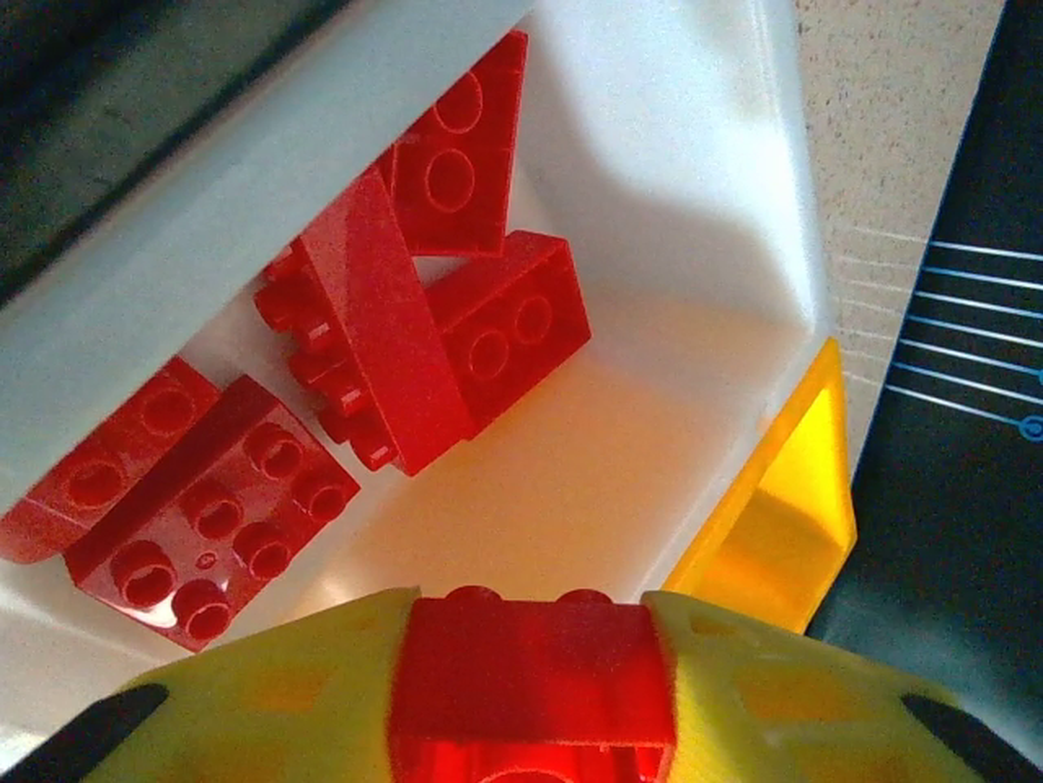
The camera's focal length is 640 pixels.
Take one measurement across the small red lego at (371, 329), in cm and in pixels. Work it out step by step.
True size ≈ 3.2 cm
Edges: (290, 361), (427, 308)
Apparent size = √((427 − 290)² + (361 − 308)²) = 147 px
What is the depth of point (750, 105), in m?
0.11
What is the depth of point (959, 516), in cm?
46.5
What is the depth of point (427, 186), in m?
0.13
